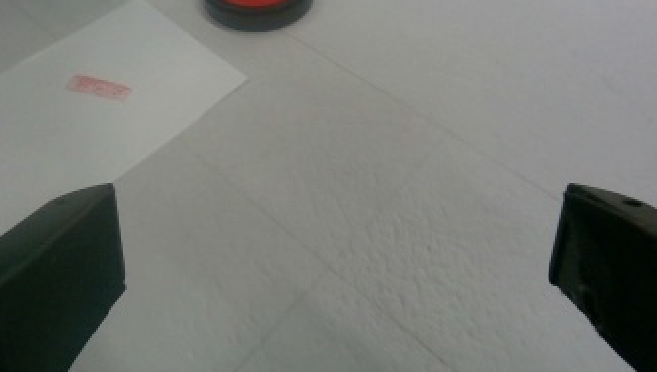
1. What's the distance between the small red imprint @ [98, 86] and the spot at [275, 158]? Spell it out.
eleven centimetres
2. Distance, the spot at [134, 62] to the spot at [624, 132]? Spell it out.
twenty-six centimetres
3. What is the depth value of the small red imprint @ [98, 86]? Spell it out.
twenty-two centimetres
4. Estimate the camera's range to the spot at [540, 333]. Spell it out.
seventeen centimetres
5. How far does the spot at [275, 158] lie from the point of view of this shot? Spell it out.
twenty centimetres
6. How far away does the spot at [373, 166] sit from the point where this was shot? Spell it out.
twenty centimetres
